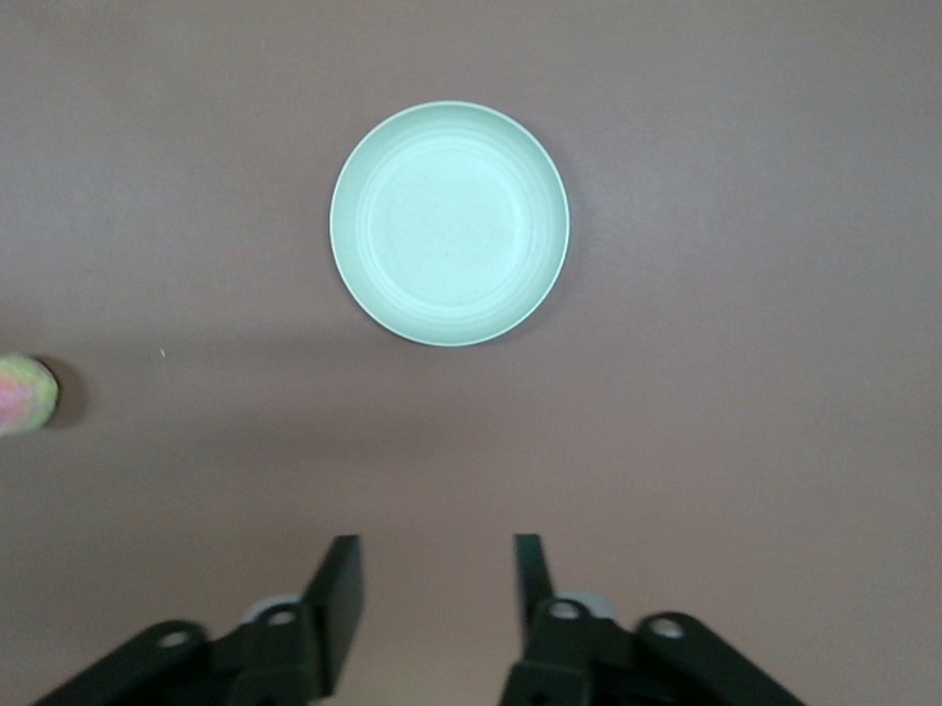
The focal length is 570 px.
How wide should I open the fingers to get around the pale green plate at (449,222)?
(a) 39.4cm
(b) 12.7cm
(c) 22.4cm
(c)
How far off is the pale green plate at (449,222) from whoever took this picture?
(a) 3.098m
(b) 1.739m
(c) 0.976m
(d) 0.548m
(d)
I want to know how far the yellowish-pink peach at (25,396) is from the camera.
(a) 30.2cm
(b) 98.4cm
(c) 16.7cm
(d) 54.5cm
(d)
